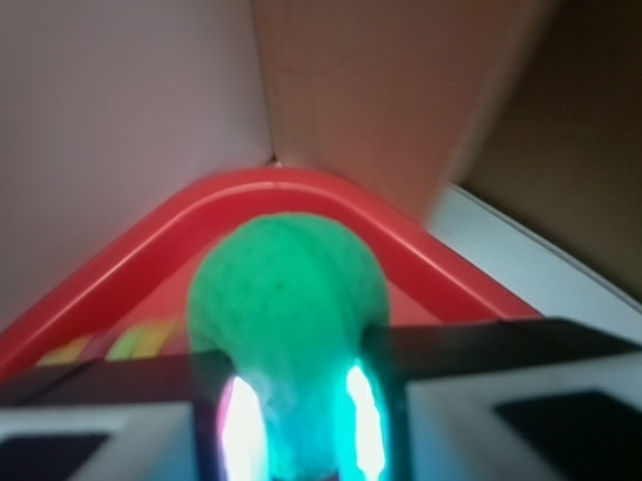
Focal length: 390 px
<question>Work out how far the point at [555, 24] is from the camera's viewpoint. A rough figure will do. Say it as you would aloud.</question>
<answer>Four inches</answer>
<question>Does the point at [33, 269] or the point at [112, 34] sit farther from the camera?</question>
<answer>The point at [33, 269]</answer>
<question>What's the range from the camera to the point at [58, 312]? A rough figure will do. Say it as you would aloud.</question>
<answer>Five inches</answer>
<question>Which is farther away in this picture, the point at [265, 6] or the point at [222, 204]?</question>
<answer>The point at [222, 204]</answer>
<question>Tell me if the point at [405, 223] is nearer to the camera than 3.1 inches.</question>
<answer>No</answer>
